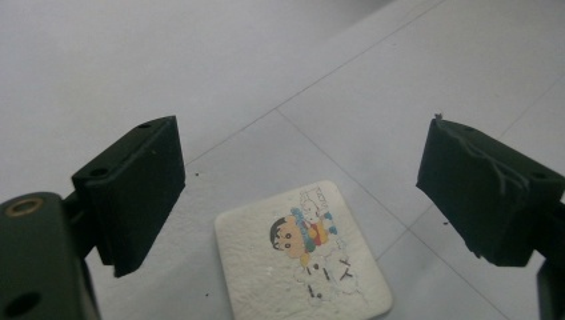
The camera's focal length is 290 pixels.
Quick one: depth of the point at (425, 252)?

4.8 inches

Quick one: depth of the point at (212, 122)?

6.5 inches

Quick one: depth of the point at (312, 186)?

5.4 inches

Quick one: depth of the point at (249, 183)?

5.6 inches

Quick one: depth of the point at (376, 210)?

5.2 inches

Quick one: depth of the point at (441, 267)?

4.6 inches

